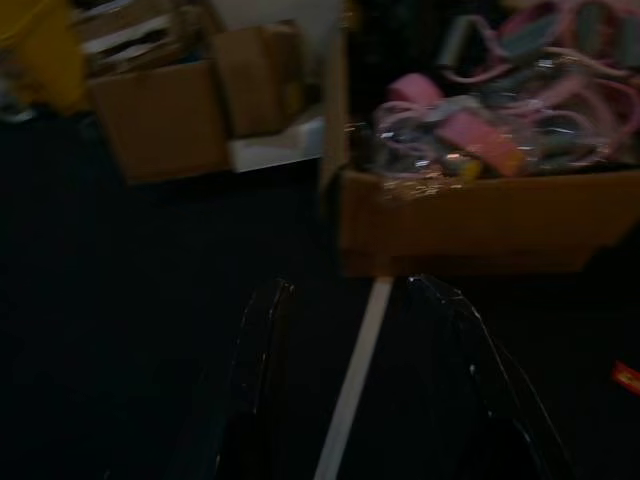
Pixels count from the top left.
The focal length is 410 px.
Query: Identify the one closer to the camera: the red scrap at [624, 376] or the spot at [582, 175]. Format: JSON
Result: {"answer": "spot at [582, 175]"}
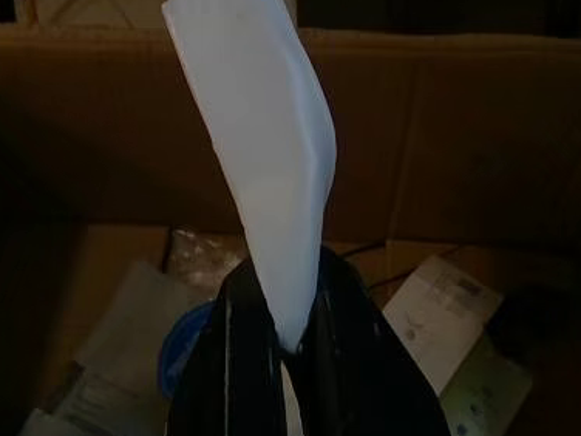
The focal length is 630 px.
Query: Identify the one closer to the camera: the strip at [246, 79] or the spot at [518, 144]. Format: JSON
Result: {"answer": "strip at [246, 79]"}
